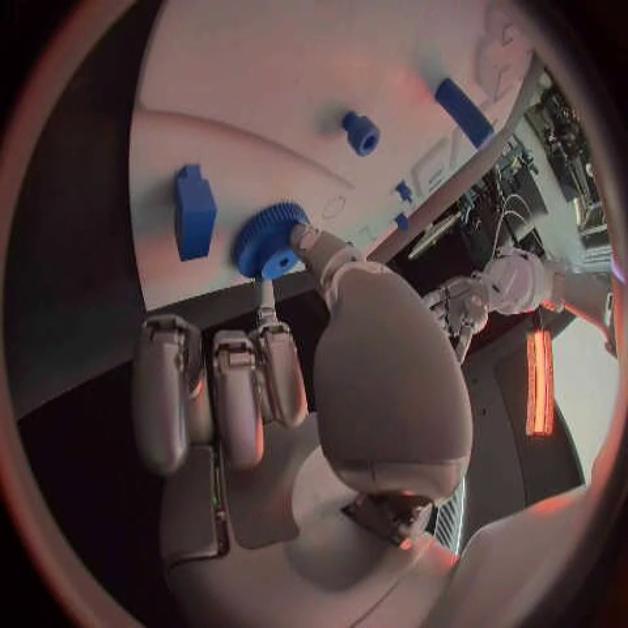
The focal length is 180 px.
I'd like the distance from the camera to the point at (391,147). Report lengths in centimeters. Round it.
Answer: Its depth is about 11 cm.
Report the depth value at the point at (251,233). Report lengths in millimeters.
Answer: About 98 mm from the camera.
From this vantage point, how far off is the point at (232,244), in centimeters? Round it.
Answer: I'd say 11 cm.
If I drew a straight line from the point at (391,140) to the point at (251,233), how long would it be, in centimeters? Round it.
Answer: They're about 11 cm apart.
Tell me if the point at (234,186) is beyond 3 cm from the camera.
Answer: Yes.
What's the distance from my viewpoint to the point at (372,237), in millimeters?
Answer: Close to 286 mm.
